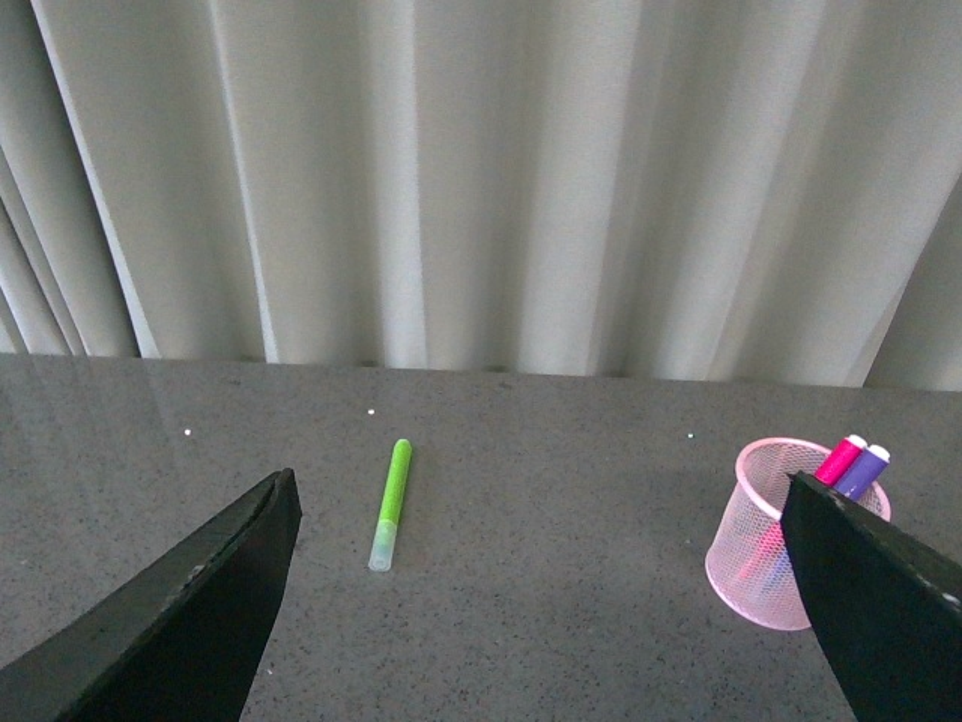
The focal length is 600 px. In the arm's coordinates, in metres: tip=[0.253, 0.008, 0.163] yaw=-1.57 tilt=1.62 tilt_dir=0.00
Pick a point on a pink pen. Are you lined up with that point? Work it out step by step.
Pink pen: at (837, 459)
Where the gripper would land if it went straight down: below the picture
Gap right in the picture ≈ 0.206 m
Gap up in the picture ≈ 0.205 m
Picture right, in the arm's axes = (cos(yaw), sin(yaw)) = (cos(-1.57), sin(-1.57)) = (0.001, -1.000)
Picture up, in the arm's axes = (-sin(yaw), cos(yaw)) = (1.000, 0.001)
Move = gap right * picture right + gap up * picture up = 0.206 * (0.001, -1.000) + 0.205 * (1.000, 0.001) = (0.205, -0.206) m
New position = tip + move = (0.253, 0.008) + (0.205, -0.206) = (0.458, -0.198) m
Distance to move = sqrt(0.205^2 + (-0.206)^2) = 0.291 m
Lined up (within 0.02 m)? 0.291 >= 0.02, so no
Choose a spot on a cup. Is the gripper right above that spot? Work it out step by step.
Cup: at (759, 545)
Where the gripper would land if it went straight down: below the picture
Gap right in the picture ≈ 0.175 m
Gap up in the picture ≈ 0.205 m
Picture right, in the arm's axes = (cos(yaw), sin(yaw)) = (cos(-1.57), sin(-1.57)) = (0.001, -1.000)
Picture up, in the arm's axes = (-sin(yaw), cos(yaw)) = (1.000, 0.001)
Move = gap right * picture right + gap up * picture up = 0.175 * (0.001, -1.000) + 0.205 * (1.000, 0.001) = (0.205, -0.175) m
New position = tip + move = (0.253, 0.008) + (0.205, -0.175) = (0.458, -0.167) m
Distance to move = sqrt(0.205^2 + (-0.175)^2) = 0.270 m
Lined up (within 0.02 m)? 0.270 >= 0.02, so no
